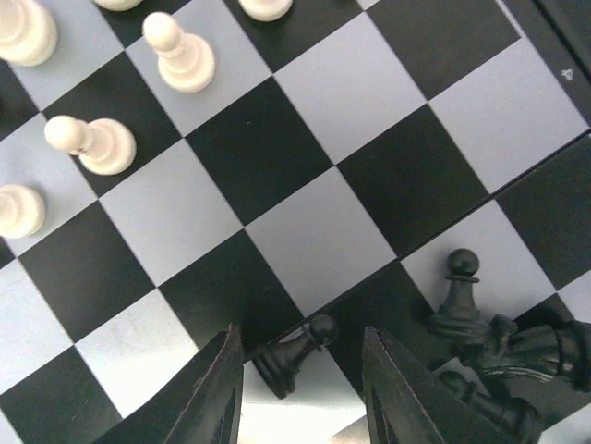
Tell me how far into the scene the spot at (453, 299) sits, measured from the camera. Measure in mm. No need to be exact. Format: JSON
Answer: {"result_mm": 95}
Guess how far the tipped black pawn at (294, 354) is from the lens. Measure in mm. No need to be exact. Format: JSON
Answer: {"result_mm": 97}
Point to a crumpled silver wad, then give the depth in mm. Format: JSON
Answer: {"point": null, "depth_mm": null}
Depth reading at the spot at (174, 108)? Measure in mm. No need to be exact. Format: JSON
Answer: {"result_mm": 105}
